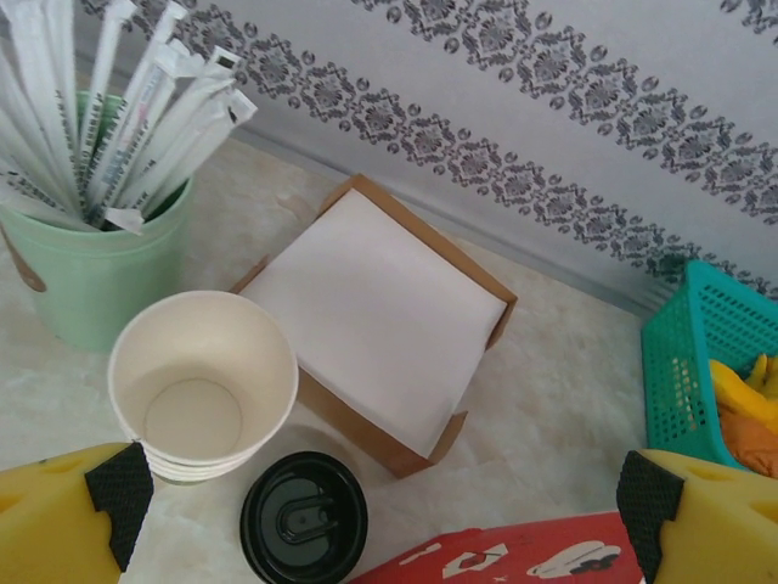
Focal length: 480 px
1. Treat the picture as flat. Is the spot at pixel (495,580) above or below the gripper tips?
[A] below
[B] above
A
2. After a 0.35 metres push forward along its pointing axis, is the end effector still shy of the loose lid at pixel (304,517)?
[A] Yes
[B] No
B
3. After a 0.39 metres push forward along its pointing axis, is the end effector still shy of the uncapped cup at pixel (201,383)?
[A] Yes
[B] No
B
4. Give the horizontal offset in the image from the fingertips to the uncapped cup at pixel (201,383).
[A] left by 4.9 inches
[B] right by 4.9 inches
A
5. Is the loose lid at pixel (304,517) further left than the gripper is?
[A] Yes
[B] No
A
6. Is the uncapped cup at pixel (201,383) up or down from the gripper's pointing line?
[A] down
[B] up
A
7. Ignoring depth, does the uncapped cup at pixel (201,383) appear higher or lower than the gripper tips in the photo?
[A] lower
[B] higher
B
